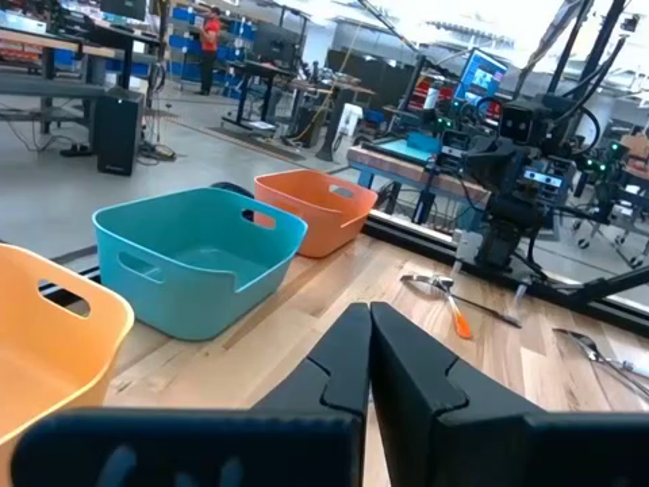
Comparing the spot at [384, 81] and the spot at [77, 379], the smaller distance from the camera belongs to the spot at [77, 379].
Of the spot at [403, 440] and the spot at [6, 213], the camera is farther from the spot at [6, 213].
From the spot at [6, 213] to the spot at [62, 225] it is 0.28 m.
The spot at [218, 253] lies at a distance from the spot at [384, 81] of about 4.70 m.
